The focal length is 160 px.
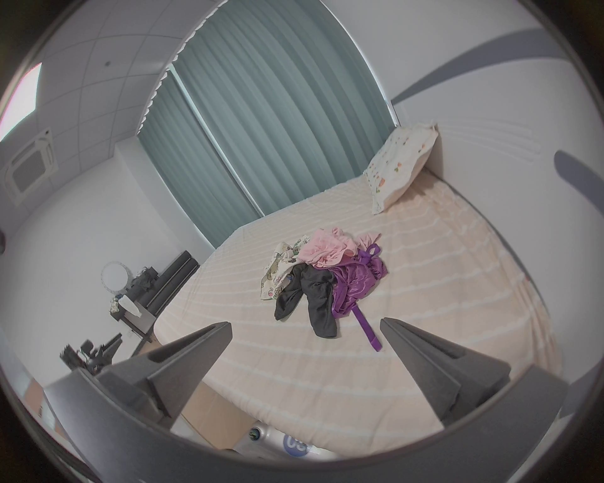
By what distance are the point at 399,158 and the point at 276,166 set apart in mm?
1403

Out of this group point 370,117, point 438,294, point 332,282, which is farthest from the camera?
point 370,117

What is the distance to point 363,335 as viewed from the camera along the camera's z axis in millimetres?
321

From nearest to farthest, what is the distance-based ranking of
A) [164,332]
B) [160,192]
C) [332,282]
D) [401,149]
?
[332,282]
[401,149]
[164,332]
[160,192]

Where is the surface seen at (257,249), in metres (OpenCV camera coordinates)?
(-0.298, 0.054, 1.079)

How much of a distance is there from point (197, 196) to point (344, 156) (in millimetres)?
2302

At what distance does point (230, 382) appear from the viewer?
36.2 centimetres

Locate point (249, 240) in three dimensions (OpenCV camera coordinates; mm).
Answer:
(-437, -13, 1352)

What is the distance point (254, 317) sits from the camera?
55.4 centimetres

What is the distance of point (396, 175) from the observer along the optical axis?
1.977 ft

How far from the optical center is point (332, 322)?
0.375m

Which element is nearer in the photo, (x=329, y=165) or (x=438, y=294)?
(x=438, y=294)

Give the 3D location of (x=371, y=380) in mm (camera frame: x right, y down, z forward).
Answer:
(133, 265, 237)

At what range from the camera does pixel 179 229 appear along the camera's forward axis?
8.239 ft

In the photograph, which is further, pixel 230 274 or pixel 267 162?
pixel 267 162

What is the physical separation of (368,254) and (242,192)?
1978mm

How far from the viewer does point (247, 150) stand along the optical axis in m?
1.667

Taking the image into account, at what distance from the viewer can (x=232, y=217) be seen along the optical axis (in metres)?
2.410

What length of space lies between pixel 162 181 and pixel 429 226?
3633 mm

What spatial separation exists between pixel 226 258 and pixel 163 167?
7.923ft

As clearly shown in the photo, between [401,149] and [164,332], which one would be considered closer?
[401,149]

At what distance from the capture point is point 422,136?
0.476 metres

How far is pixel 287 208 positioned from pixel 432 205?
1.214 m
